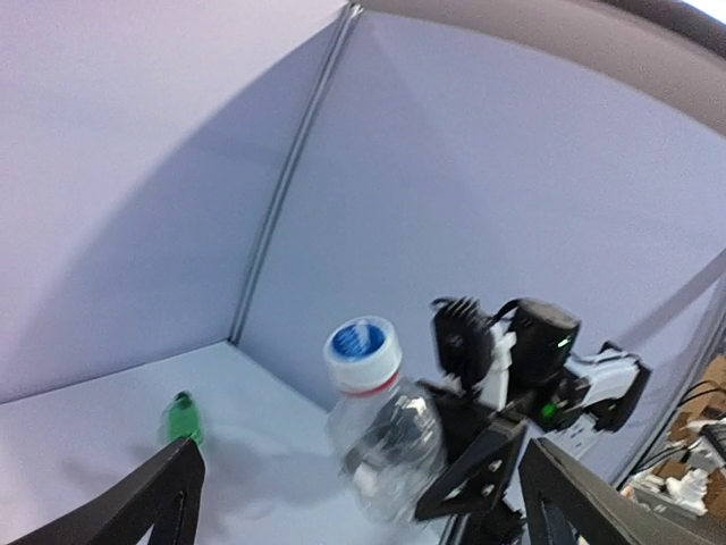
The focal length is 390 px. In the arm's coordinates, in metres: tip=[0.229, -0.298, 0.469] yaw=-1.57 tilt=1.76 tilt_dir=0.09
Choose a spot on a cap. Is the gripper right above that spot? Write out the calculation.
Cap: pixel (361, 352)
Where the gripper would land: below the picture
Error right in the picture ≈ -0.001 m
Error up in the picture ≈ 0.068 m
Picture right, in the arm's axes = (cos(yaw), sin(yaw)) = (cos(-1.57), sin(-1.57)) = (0.001, -1.000)
Picture up, in the arm's axes = (-sin(yaw), cos(yaw)) = (1.000, 0.001)
Move = error right · picture right + error up · picture up = -0.001 · (0.001, -1.000) + 0.068 · (1.000, 0.001) = (0.068, 0.001) m
Target = tip + move = (0.229, -0.298) + (0.068, 0.001) = (0.297, -0.297) m
Distance to move = √(0.068² + 0.001²) = 0.068 m
Lined up (within 0.02 m)? 0.068 ≥ 0.02, so no
